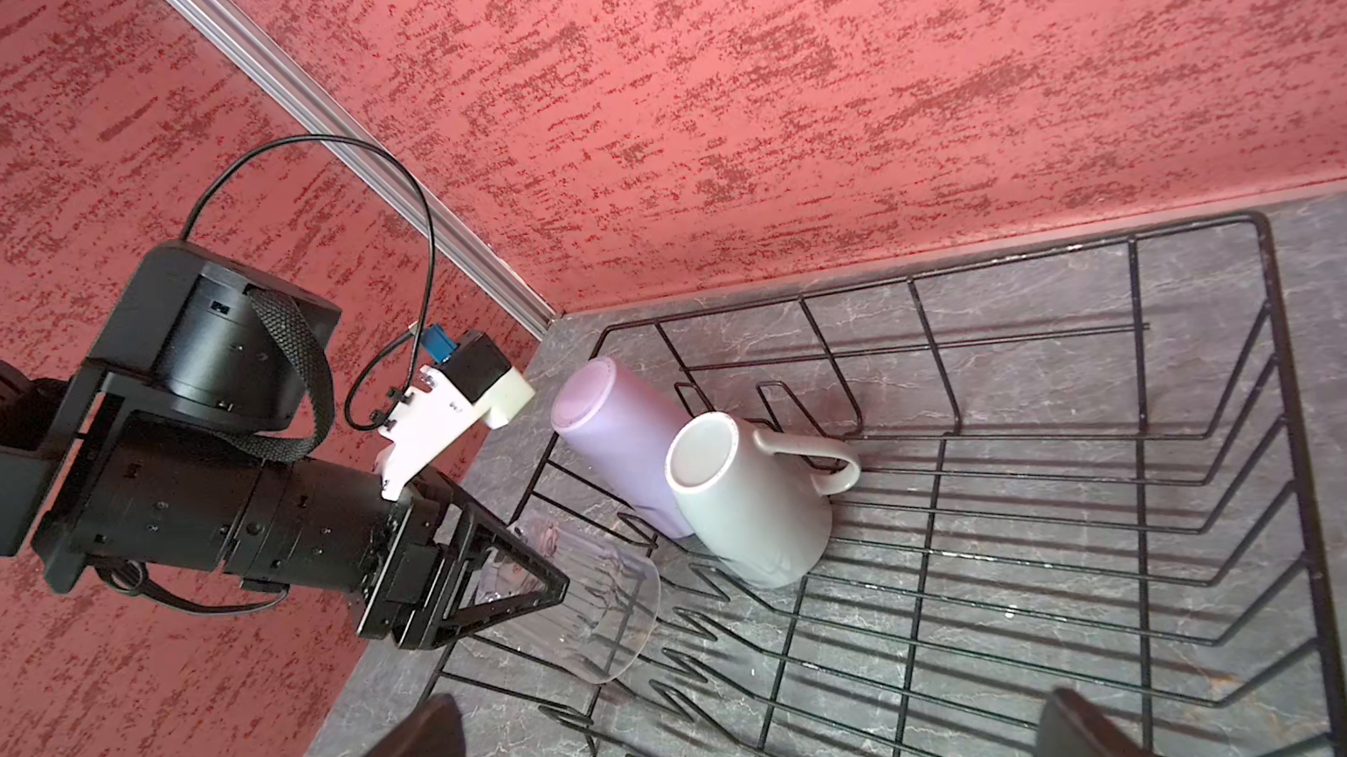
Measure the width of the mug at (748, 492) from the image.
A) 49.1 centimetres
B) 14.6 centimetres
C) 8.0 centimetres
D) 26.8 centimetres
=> C)
